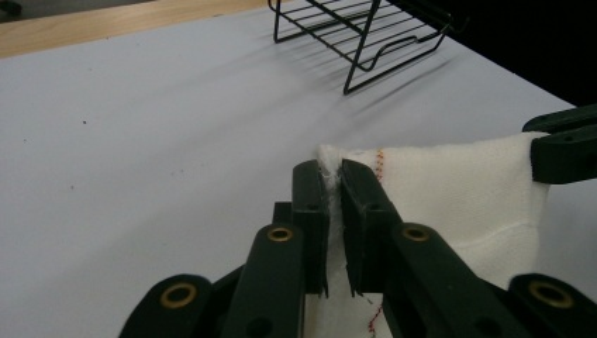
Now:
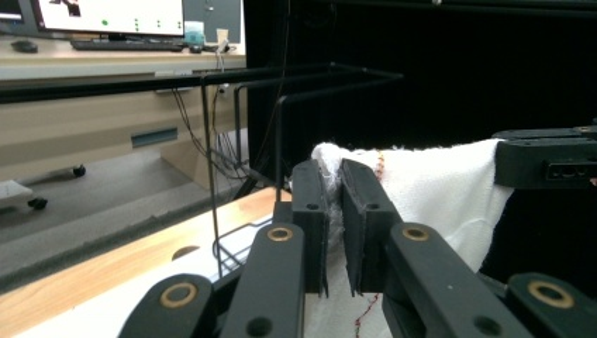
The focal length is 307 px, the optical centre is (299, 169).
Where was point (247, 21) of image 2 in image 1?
out of view
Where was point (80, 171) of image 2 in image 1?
out of view
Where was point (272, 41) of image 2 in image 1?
out of view
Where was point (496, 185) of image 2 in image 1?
moved
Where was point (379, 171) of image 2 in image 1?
moved
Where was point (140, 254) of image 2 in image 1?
[169, 12]
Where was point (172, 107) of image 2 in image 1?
out of view
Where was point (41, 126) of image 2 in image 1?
out of view
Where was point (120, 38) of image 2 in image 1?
out of view
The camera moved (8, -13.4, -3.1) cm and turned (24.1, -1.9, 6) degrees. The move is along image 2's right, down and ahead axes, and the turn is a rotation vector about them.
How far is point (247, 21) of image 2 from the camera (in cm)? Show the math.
Same point in image 1: out of view, so can't triangulate
Depth by eye ≈ 125.8 cm
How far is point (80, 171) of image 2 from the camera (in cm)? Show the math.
Same point in image 1: out of view, so can't triangulate
Depth by eye ≈ 174.7 cm
